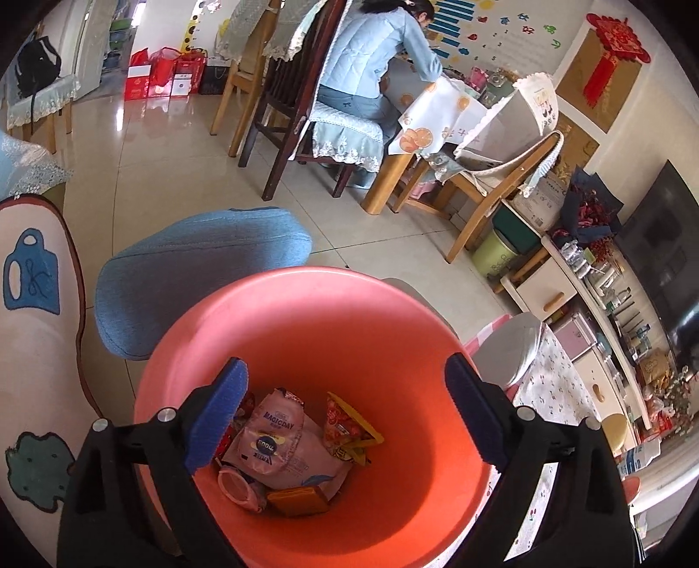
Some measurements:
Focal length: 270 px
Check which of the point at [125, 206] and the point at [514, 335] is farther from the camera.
The point at [125, 206]

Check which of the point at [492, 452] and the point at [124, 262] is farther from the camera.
The point at [124, 262]

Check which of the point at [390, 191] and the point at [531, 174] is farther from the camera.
The point at [390, 191]

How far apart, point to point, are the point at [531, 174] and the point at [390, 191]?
0.707m

